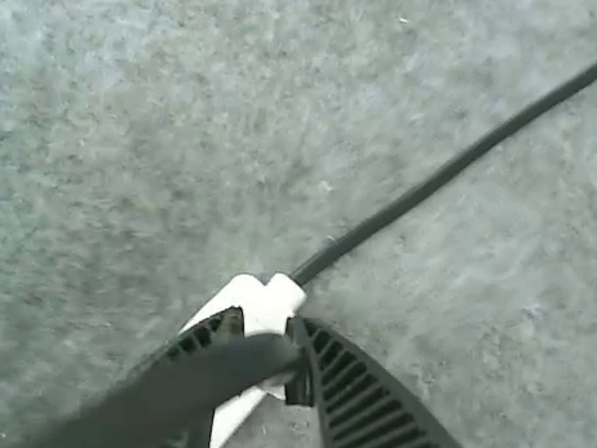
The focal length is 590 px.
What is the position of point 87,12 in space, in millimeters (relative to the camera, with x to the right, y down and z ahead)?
(-74, -74, 206)

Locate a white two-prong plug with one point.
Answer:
(251, 311)

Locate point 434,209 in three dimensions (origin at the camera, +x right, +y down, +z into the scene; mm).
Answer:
(47, -5, 205)

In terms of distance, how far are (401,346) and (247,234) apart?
6.4cm

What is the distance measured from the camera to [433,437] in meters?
0.091

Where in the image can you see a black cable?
(460,158)

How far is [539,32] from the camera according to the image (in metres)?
0.219

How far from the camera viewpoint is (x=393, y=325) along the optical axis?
0.197 meters

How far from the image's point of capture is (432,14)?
21.7cm

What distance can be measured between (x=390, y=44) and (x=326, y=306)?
0.320 ft

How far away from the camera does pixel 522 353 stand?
7.79 inches

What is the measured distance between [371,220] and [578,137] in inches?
3.21

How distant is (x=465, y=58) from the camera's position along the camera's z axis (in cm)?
21.5

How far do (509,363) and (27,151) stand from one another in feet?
0.578

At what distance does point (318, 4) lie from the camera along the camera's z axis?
0.216 metres

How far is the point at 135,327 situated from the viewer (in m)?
0.190
